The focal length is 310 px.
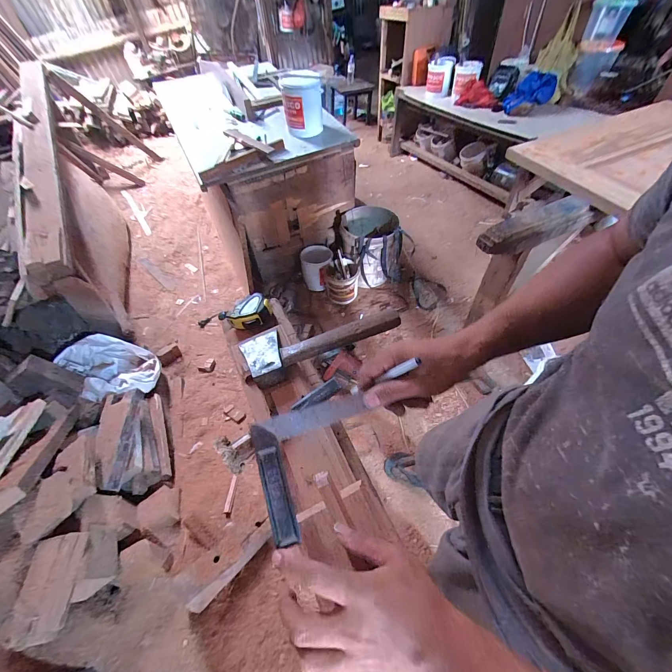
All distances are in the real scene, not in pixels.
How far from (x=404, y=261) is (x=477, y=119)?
946mm

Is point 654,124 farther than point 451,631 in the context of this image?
Yes

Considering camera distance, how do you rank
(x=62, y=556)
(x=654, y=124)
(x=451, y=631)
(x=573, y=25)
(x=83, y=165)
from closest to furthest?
(x=451, y=631) → (x=62, y=556) → (x=654, y=124) → (x=573, y=25) → (x=83, y=165)

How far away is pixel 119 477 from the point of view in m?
0.959

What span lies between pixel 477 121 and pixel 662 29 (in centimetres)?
77.1

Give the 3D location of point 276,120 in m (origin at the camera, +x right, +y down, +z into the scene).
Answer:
(-0.270, -0.984, 1.435)

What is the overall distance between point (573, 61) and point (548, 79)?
0.114 m

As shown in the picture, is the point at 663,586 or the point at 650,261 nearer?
the point at 663,586

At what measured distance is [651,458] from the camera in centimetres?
18.7

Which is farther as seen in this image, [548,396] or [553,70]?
[553,70]

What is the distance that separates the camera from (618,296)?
221mm

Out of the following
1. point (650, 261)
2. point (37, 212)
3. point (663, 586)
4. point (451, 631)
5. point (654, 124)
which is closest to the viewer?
point (663, 586)

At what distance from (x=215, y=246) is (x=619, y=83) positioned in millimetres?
2289

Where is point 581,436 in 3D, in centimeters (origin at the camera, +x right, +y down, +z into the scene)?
(18.7, 7.6, 24.0)

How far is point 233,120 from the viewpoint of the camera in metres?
1.434

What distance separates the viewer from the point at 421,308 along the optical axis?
1.683m

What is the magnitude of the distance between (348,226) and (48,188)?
1.290 metres

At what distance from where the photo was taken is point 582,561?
21.5 cm

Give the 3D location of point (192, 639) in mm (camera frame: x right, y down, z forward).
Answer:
(-346, 732, 759)

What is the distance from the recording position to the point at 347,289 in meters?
1.657

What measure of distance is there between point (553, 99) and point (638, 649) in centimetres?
217.5

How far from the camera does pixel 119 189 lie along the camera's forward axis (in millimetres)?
2218

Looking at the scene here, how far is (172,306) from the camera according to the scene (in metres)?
1.773
